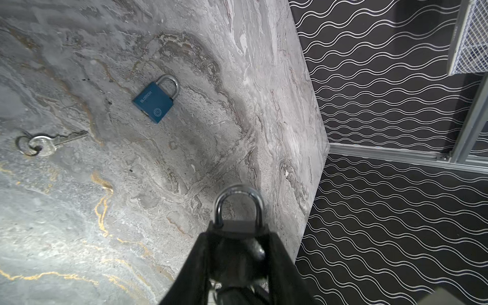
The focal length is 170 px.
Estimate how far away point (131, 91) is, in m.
0.209
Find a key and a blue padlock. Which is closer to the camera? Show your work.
Key: at (44, 143), depth ≈ 16.1 cm
Blue padlock: at (153, 101), depth ≈ 21.5 cm
Comparison: 16.1 < 21.5
Closer: key
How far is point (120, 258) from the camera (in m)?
0.216
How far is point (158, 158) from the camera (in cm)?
24.0
